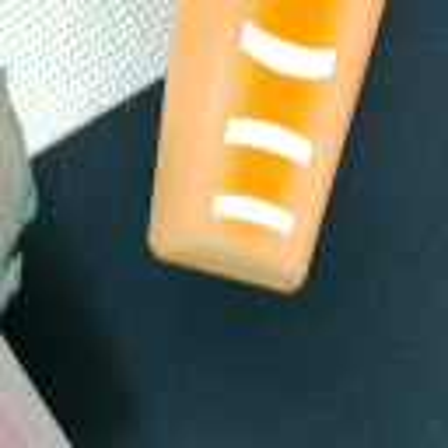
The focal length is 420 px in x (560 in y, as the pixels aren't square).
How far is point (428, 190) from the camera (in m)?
0.12
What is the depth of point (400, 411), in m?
0.15
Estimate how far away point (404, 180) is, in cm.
11.9
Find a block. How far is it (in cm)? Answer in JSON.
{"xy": [260, 96], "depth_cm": 8.9}
